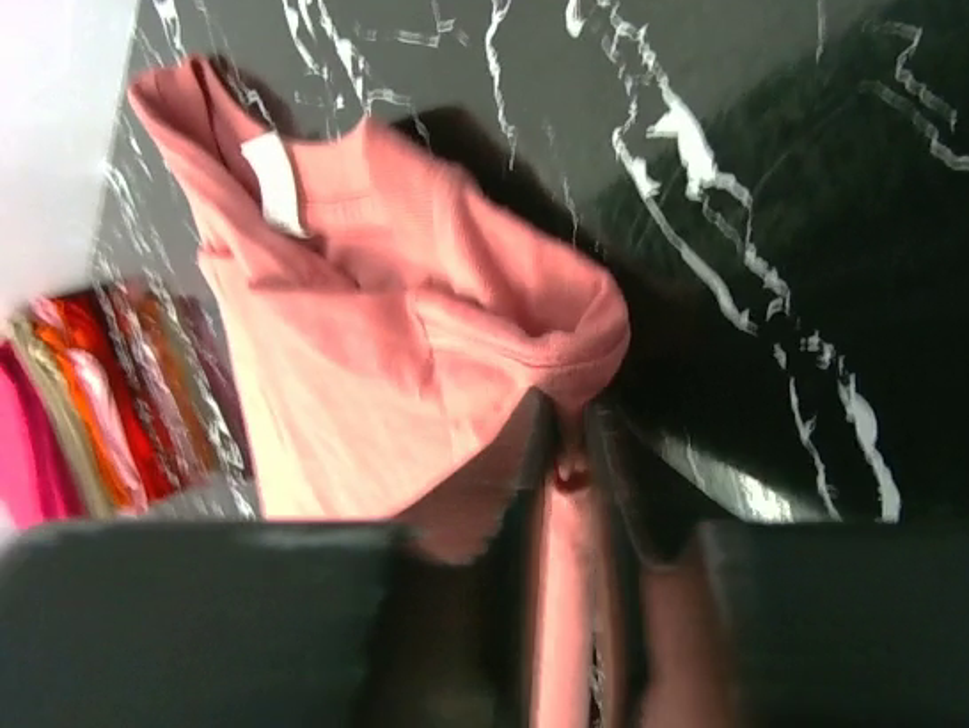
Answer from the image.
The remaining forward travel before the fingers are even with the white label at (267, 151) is 11 cm.
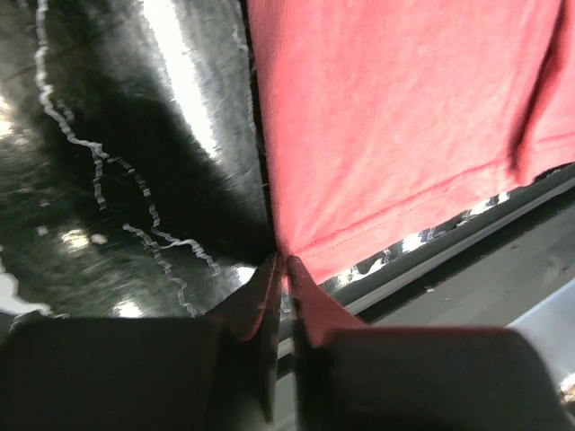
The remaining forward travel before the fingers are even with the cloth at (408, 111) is 4 cm.
